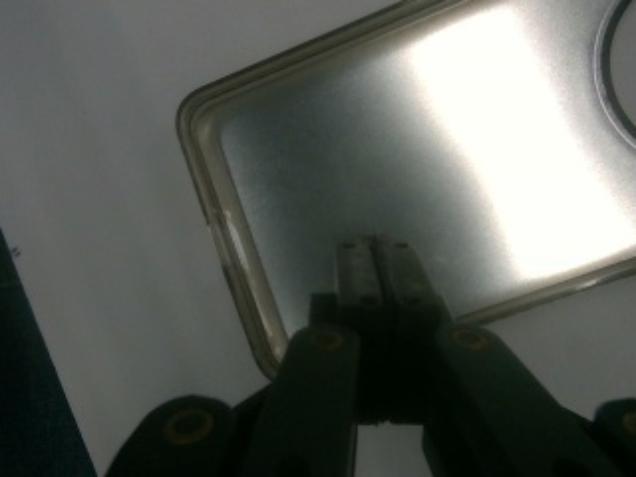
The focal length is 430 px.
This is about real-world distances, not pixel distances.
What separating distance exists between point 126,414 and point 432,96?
0.408 ft

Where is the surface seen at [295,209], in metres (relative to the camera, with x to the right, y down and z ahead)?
(-0.006, -0.008, 0.120)

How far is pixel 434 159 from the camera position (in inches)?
4.48

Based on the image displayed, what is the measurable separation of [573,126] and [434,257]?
0.049 metres

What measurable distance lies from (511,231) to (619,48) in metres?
0.054

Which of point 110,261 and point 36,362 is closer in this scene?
point 110,261

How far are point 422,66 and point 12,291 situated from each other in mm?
187

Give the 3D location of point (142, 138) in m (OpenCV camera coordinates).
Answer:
(-0.051, -0.029, 0.127)

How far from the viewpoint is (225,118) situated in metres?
0.123

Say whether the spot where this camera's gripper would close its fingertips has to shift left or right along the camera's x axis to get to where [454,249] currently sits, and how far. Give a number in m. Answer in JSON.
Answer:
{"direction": "right", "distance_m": 0.023}

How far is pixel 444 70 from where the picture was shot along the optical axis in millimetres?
114

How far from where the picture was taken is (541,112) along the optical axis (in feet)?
0.359

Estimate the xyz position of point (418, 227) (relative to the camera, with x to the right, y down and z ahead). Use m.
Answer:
(0.027, -0.003, 0.114)

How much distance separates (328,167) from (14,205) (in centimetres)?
9.6

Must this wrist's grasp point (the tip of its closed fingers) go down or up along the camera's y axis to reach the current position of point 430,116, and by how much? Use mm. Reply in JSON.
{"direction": "up", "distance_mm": 39}

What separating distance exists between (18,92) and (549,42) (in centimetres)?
15.2

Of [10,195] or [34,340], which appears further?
[34,340]

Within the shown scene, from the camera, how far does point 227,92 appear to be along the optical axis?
123mm

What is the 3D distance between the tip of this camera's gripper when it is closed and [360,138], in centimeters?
3.4

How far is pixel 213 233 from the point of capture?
12.3 cm

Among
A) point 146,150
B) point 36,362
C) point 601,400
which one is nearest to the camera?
point 601,400

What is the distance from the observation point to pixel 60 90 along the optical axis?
0.429ft

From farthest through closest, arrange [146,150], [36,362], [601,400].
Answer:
[36,362], [146,150], [601,400]

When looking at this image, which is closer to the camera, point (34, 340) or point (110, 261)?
point (110, 261)

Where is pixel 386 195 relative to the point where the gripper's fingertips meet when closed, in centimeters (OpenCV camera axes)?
(0.6, -1.8, 0.4)

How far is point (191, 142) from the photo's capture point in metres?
0.125

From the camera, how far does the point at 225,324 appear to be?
122 mm
